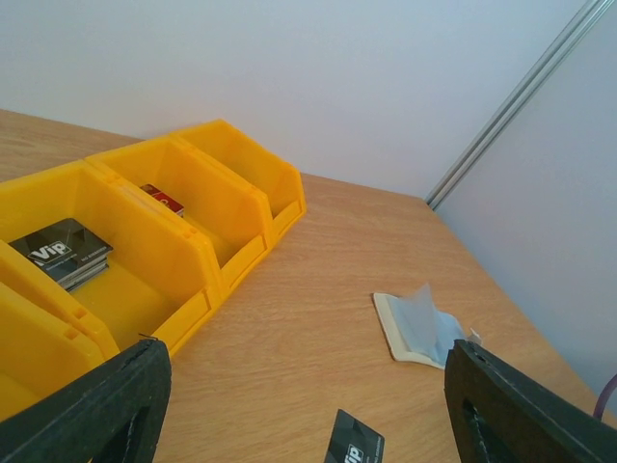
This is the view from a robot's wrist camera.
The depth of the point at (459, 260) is 76.7 centimeters.
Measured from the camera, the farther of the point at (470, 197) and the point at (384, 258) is the point at (470, 197).
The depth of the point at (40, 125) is 46.8 centimeters.
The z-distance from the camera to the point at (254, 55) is 53.5 centimeters.
